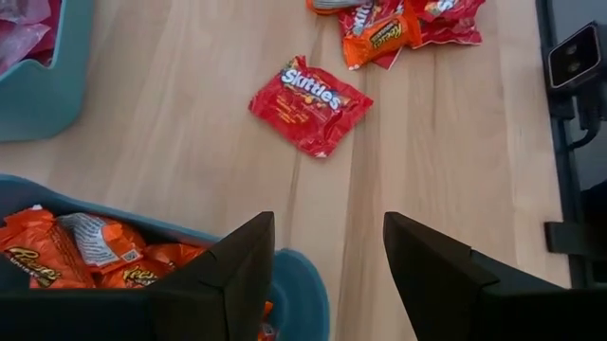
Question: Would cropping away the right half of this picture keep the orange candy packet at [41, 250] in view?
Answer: yes

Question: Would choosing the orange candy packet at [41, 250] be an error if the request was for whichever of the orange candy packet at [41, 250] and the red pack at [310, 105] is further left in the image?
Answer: no

